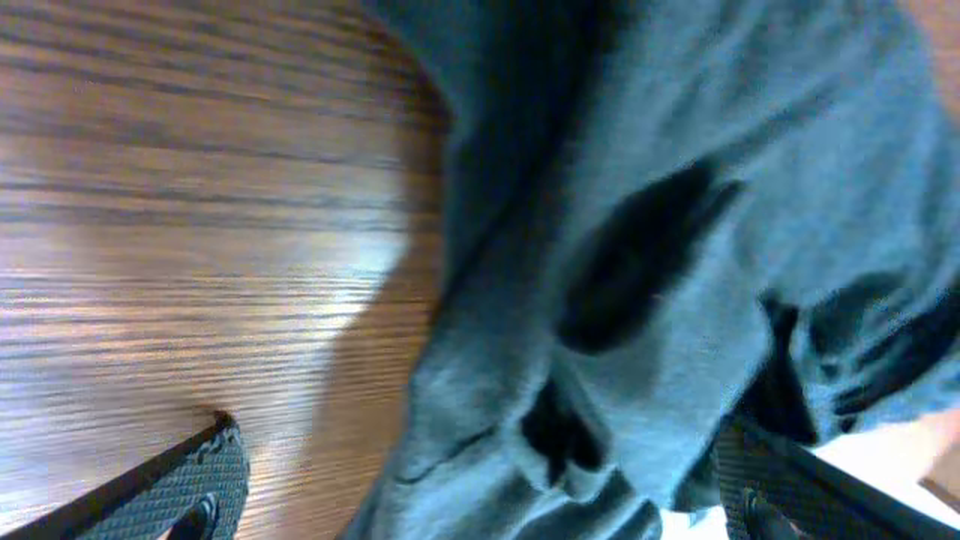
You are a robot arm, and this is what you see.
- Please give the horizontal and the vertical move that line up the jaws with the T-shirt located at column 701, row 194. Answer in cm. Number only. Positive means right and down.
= (+4.2, -4.5)
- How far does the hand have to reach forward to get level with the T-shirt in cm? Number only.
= 1.8
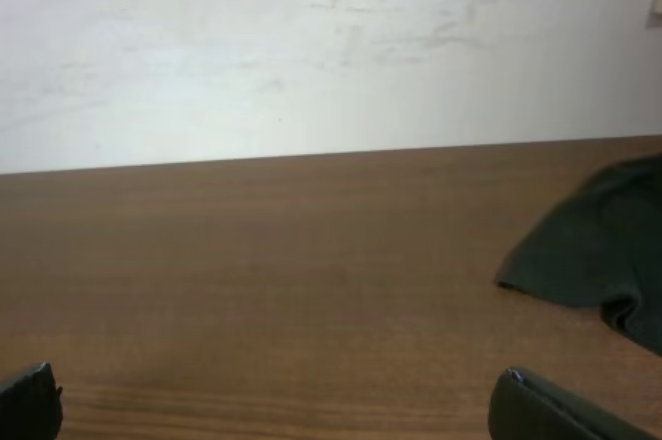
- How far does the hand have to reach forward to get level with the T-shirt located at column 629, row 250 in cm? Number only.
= 26.3
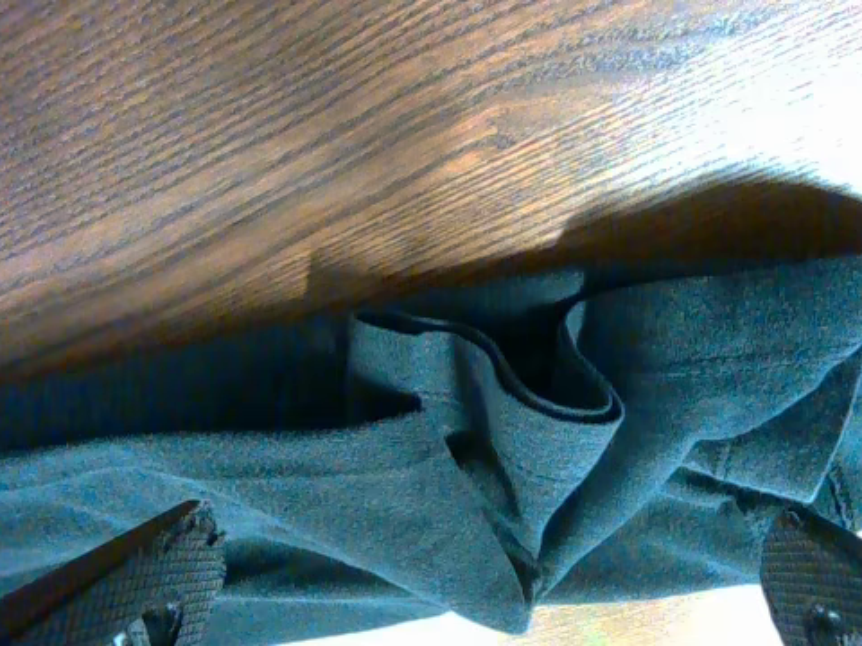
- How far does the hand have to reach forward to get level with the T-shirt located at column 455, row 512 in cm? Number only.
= 6.1
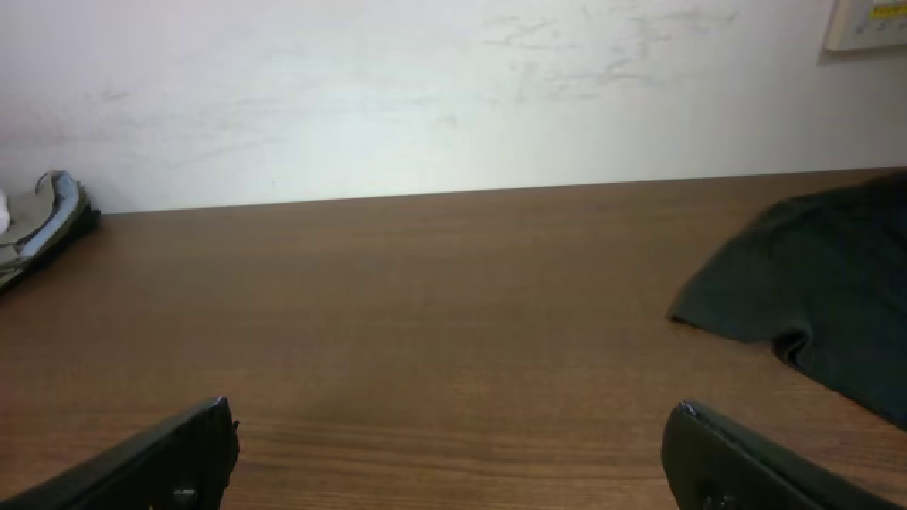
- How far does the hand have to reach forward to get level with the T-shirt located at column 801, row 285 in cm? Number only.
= 26.3
